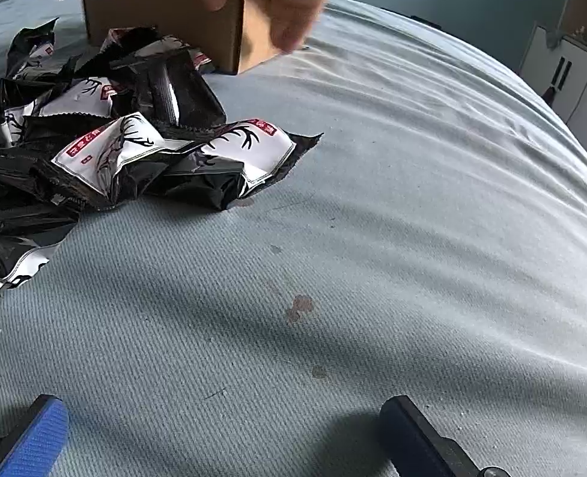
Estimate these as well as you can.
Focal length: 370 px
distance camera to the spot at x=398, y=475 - 94 mm
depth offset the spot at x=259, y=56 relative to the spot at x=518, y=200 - 44 mm
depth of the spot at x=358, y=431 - 102 mm
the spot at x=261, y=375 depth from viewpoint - 109 mm
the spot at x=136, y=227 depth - 141 mm
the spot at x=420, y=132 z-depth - 257 mm
